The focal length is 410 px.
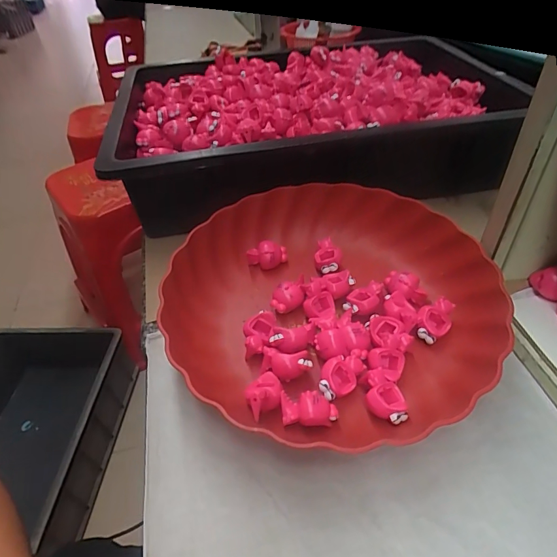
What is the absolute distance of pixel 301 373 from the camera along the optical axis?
284 millimetres

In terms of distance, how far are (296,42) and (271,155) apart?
1.629 feet

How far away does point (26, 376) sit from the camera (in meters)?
1.13

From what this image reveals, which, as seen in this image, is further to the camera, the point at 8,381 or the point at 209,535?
the point at 8,381

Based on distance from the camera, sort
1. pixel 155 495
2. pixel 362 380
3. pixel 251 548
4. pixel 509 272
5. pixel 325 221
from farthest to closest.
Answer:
pixel 325 221, pixel 509 272, pixel 362 380, pixel 155 495, pixel 251 548

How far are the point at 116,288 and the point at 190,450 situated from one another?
1079 millimetres

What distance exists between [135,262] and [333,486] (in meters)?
1.34

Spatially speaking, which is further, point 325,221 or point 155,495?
point 325,221

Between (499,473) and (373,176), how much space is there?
26.3 centimetres

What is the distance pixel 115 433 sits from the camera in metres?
1.02

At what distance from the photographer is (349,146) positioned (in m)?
0.37

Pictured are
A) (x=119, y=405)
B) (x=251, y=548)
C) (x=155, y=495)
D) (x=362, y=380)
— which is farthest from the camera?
(x=119, y=405)

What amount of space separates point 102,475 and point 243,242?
875 mm

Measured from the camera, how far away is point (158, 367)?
314 millimetres

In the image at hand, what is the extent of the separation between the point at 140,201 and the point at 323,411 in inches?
9.78

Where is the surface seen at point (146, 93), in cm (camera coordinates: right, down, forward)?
(-17.5, -24.4, 53.6)

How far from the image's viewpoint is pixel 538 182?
0.26 m

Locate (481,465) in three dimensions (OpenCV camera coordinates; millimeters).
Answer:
(124, 114, 248)

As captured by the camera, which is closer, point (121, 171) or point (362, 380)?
point (362, 380)

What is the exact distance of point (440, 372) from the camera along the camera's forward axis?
291 millimetres

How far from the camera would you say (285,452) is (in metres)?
0.26

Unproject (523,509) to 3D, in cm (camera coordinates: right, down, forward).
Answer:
(13.8, 13.0, 22.8)

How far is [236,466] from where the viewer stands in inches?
10.00
